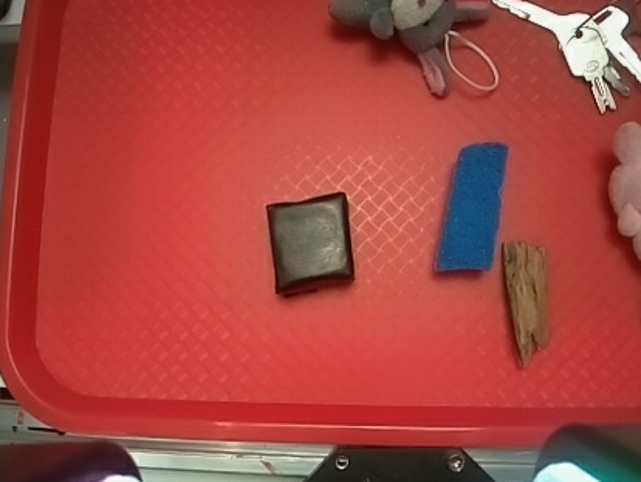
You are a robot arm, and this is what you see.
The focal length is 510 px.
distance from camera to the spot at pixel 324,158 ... 285 mm
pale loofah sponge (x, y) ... not in frame
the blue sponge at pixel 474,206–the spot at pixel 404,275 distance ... 51 mm
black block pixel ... 310,242
